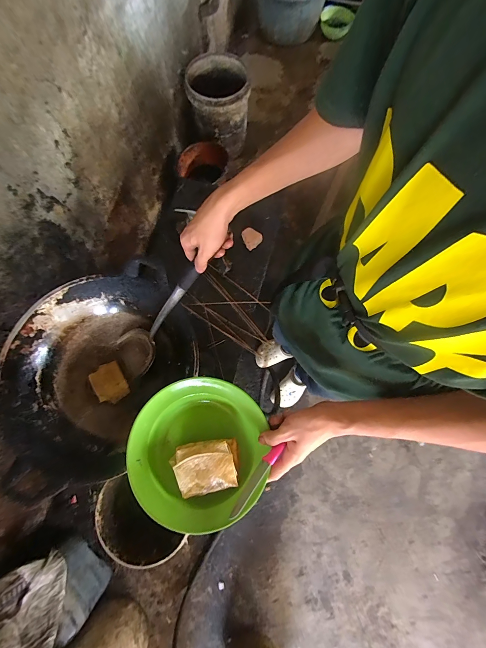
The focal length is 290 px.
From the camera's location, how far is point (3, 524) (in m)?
1.080

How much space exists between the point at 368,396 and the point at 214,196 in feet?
1.254

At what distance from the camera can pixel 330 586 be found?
1243 mm

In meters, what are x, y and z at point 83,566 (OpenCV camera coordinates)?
(-0.662, 1.007, 1.203)

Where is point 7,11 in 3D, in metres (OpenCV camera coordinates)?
(-0.572, -0.759, 0.706)

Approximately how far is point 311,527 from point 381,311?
137.5cm

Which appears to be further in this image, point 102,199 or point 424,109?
point 102,199

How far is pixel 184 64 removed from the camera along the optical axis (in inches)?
67.80

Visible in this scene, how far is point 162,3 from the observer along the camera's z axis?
1.365 metres

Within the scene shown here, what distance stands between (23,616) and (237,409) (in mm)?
1166

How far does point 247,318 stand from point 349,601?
131.2cm

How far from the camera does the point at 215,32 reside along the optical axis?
82.30 inches

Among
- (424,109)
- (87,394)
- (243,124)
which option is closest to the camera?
(424,109)

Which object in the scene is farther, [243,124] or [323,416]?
[243,124]

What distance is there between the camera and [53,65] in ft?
2.758

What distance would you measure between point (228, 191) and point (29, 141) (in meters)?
0.789

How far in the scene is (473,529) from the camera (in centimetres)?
131.5

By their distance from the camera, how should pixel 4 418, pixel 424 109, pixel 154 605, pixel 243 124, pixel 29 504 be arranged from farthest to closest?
1. pixel 243 124
2. pixel 154 605
3. pixel 4 418
4. pixel 29 504
5. pixel 424 109

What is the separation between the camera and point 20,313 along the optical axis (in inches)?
34.75

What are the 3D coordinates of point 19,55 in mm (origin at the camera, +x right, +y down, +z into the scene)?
(-571, -686, 742)

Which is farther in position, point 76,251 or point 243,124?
point 243,124

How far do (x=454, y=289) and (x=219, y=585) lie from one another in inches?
62.66

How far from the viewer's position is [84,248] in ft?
3.737
